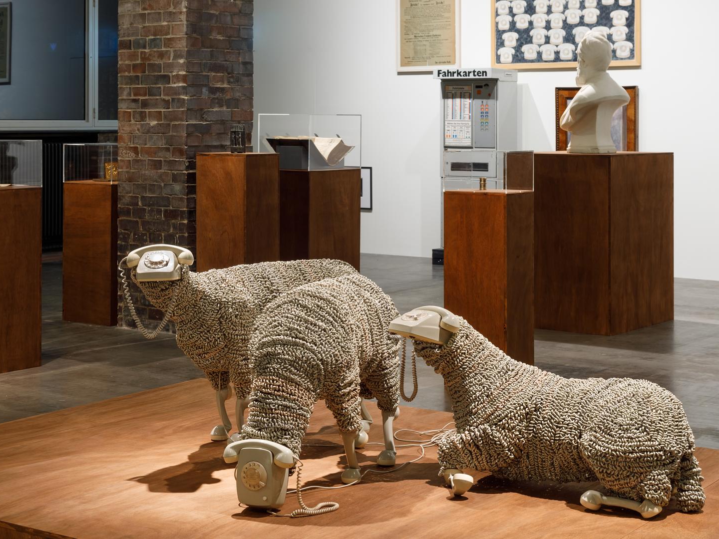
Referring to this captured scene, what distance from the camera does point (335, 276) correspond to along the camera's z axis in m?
3.98

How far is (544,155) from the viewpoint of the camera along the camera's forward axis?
6817 millimetres

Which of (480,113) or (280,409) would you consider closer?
(280,409)

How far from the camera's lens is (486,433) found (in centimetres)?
328

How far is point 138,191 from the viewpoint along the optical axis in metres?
6.75

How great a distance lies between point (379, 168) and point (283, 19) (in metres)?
2.02

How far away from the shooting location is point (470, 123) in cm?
1012

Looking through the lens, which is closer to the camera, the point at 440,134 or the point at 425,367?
the point at 425,367

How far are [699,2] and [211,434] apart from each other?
6750 mm

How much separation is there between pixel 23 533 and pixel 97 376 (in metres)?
2.51

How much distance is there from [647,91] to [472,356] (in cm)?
672

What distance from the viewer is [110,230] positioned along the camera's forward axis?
23.1 feet

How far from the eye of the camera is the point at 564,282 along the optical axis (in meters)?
6.85

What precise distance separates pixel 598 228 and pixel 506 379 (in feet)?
11.6

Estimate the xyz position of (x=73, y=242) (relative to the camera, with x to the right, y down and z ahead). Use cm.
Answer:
(-190, -18, 719)

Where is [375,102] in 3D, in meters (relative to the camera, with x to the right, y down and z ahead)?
(0.16, -1.72, 11.11)

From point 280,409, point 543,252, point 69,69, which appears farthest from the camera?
point 69,69

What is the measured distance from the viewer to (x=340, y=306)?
3.27 meters

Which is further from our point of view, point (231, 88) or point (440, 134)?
point (440, 134)

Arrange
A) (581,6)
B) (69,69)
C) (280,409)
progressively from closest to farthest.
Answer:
1. (280,409)
2. (581,6)
3. (69,69)

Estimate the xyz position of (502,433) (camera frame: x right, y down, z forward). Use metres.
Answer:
(0.43, 0.50, 3.27)

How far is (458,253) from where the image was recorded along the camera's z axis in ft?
17.8

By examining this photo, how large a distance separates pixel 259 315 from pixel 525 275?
7.37ft
